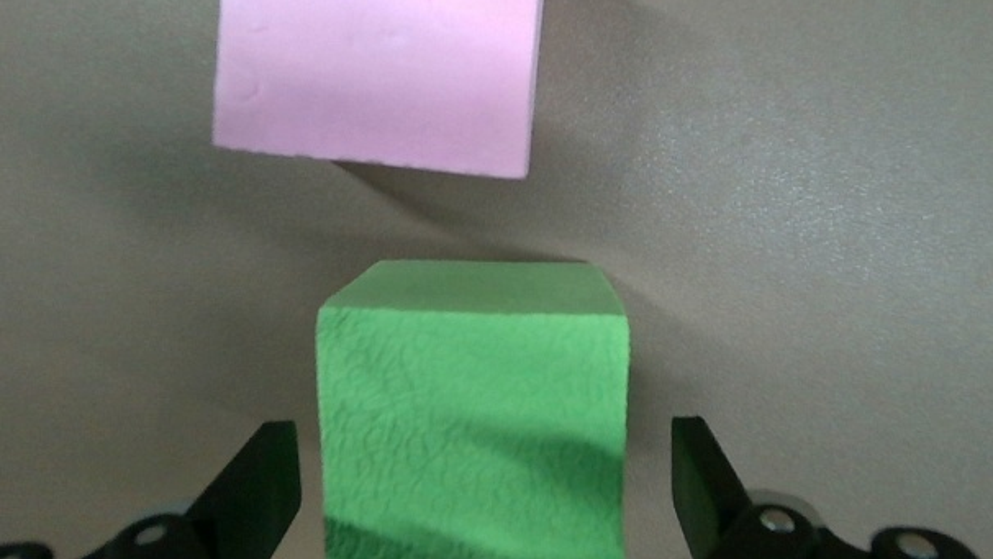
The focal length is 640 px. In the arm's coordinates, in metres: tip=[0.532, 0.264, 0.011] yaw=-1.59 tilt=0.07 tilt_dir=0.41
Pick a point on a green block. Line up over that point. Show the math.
Green block: pixel (477, 431)
Where the gripper would land: (486, 426)
Gap right in the picture ≈ 0.003 m
Gap up in the picture ≈ 0.019 m
Picture right, in the arm's axes = (cos(yaw), sin(yaw)) = (cos(-1.59), sin(-1.59)) = (-0.019, -1.000)
Picture up, in the arm's axes = (-sin(yaw), cos(yaw)) = (1.000, -0.019)
Move = gap right × picture right + gap up × picture up = 0.003 × (-0.019, -1.000) + 0.019 × (1.000, -0.019) = (0.019, -0.003) m
Goal = tip + move = (0.532, 0.264) + (0.019, -0.003) = (0.551, 0.261) m
Distance to move = √(0.019² + (-0.003)²) = 0.019 m
Lined up to begin with (within 0.02 m)? 0.019 < 0.02, so yes
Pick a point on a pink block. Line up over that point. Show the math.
Pink block: pixel (387, 5)
Where the gripper would land: (486, 426)
Gap right in the picture ≈ -0.014 m
Gap up in the picture ≈ 0.098 m
Picture right, in the arm's axes = (cos(yaw), sin(yaw)) = (cos(-1.59), sin(-1.59)) = (-0.019, -1.000)
Picture up, in the arm's axes = (-sin(yaw), cos(yaw)) = (1.000, -0.019)
Move = gap right × picture right + gap up × picture up = -0.014 × (-0.019, -1.000) + 0.098 × (1.000, -0.019) = (0.098, 0.012) m
Goal = tip + move = (0.532, 0.264) + (0.098, 0.012) = (0.630, 0.276) m
Distance to move = √(0.098² + 0.012²) = 0.099 m
Lined up to begin with (within 0.02 m)? 0.099 ≥ 0.02, so no
